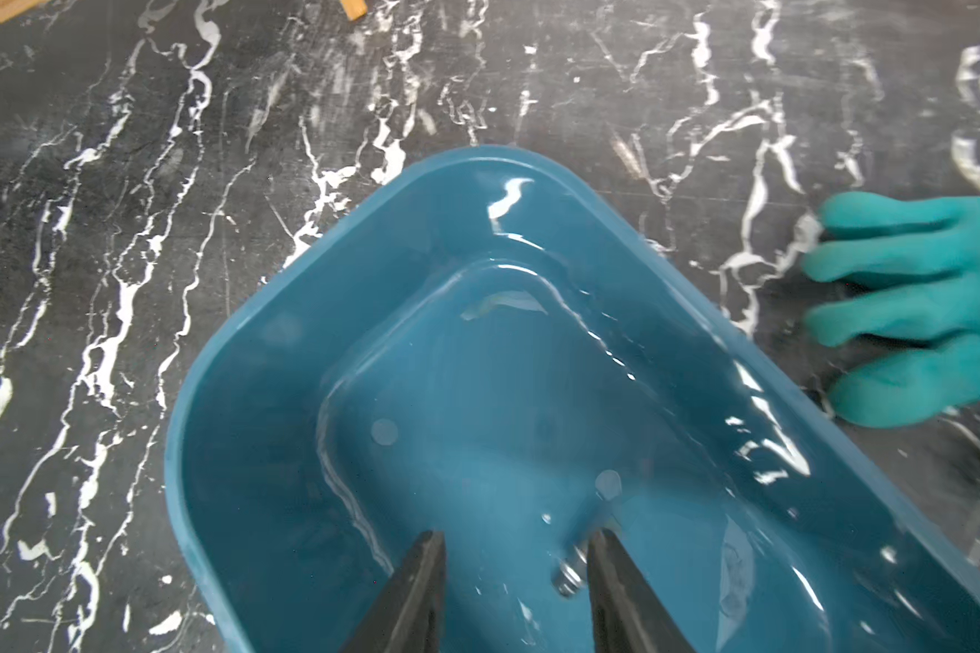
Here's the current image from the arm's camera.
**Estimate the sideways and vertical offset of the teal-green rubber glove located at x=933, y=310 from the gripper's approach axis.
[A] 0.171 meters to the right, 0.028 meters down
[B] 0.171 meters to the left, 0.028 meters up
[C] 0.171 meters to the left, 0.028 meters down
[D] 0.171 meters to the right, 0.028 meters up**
[D] 0.171 meters to the right, 0.028 meters up

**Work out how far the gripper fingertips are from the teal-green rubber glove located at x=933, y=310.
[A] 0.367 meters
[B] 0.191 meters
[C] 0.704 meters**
[B] 0.191 meters

